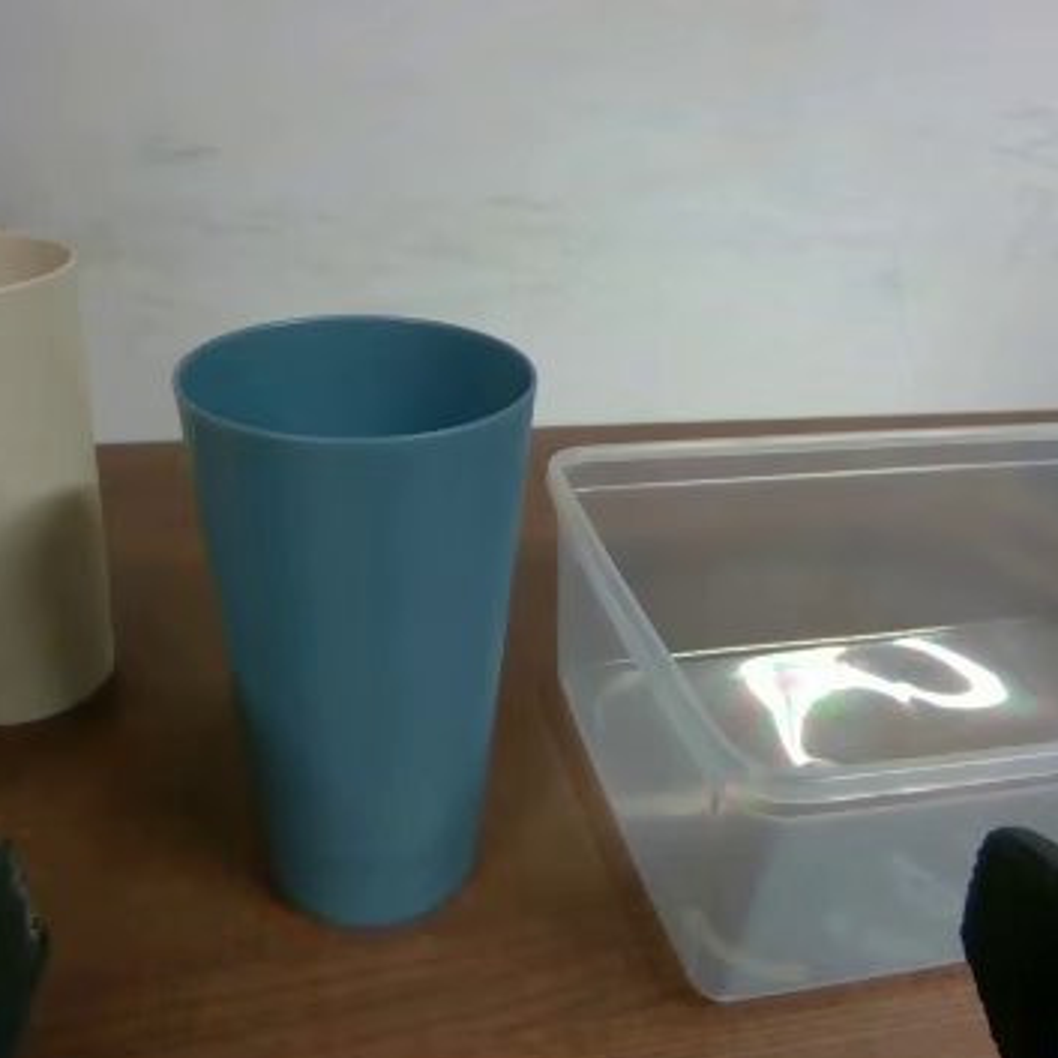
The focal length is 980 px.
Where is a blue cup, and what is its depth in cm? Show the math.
Location: (352, 415)
Edges: (343, 319), (454, 887)
Size in the image = sqrt((454 - 343)**2 + (887 - 319)**2) = 579 px
Real size ~ 17.5 cm
Depth = focal length * real size / size in the image = 980 * 17.5 / 579 = 29.6 cm
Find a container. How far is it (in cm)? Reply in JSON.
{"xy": [900, 648], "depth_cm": 43.8}
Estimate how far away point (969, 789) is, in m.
0.23
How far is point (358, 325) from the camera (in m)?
0.28
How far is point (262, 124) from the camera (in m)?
0.53
